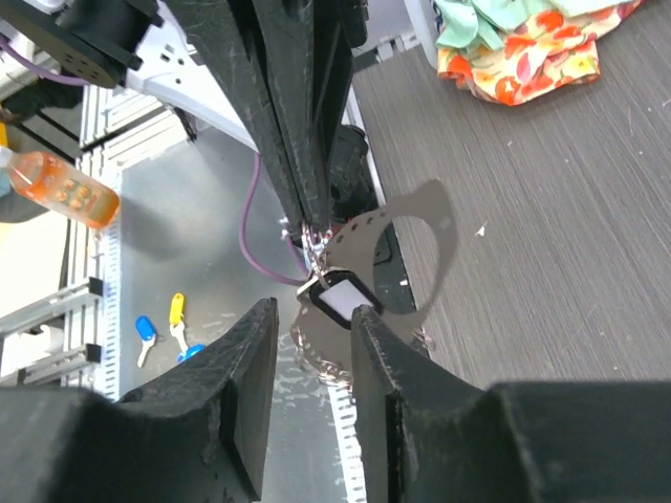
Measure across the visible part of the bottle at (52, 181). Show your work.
Actual size ≈ 7.8 cm
Endpoints: (41, 204), (63, 160)
Size in the image = √((63 - 41)² + (204 - 160)²) = 49 px
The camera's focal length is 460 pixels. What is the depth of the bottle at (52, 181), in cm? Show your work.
Distance = focal length · actual size / size in the image = 460 · 7.8 / 49 = 73.2 cm
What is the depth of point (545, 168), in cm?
53.5
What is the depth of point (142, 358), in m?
0.68
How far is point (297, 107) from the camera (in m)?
0.15
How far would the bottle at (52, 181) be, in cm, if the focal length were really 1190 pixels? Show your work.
Distance = focal length · actual size / size in the image = 1190 · 7.8 / 49 = 189.4 cm
